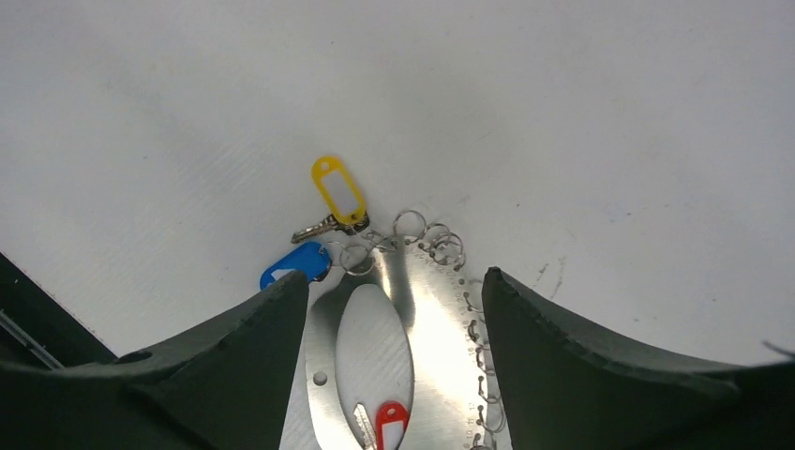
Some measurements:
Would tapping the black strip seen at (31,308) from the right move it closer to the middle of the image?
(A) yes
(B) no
B
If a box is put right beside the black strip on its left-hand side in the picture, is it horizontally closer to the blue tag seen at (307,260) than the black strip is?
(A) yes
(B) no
B
